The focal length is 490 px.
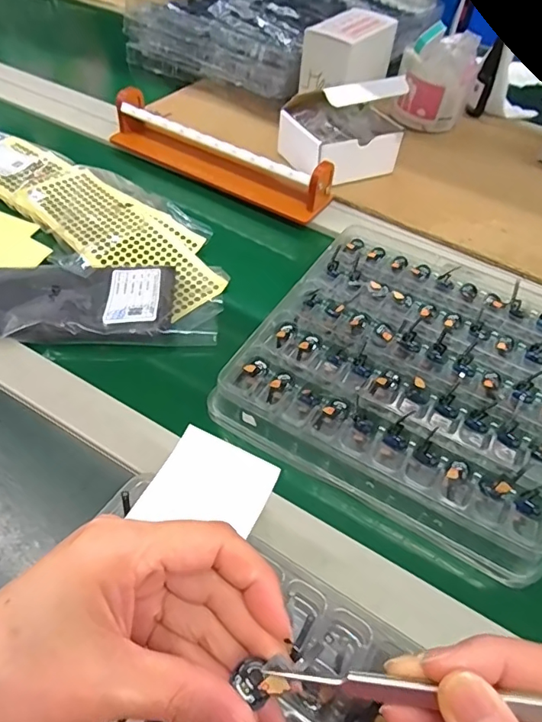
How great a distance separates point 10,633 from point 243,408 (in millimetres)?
228

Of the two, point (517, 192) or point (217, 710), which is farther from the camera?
point (517, 192)

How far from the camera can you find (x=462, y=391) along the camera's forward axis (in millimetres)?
397

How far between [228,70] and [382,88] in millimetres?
271

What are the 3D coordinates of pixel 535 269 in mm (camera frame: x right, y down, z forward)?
(280, -97, 523)

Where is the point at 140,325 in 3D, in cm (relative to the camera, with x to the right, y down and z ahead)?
(-11.5, -3.1, 43.2)

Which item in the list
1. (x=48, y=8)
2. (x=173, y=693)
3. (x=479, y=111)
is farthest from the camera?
(x=48, y=8)

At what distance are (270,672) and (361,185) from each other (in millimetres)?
542

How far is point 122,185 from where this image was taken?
53.5 centimetres

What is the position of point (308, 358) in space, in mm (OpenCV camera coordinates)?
(31, -2, 409)

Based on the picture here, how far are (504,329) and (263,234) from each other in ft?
1.054

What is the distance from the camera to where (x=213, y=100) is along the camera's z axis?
73.7 centimetres

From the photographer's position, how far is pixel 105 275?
18.59 inches

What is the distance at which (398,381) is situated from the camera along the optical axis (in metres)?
0.402

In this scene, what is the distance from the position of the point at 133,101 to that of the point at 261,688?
2.133 feet

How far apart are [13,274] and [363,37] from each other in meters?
0.506

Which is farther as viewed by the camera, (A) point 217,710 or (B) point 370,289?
(B) point 370,289

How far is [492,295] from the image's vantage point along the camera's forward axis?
471mm

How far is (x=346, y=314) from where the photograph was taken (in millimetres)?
443

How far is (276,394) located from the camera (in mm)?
387

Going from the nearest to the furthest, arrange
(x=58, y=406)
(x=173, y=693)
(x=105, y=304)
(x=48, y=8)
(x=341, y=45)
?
(x=173, y=693), (x=58, y=406), (x=105, y=304), (x=341, y=45), (x=48, y=8)

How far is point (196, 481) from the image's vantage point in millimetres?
271

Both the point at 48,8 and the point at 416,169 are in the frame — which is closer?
the point at 416,169
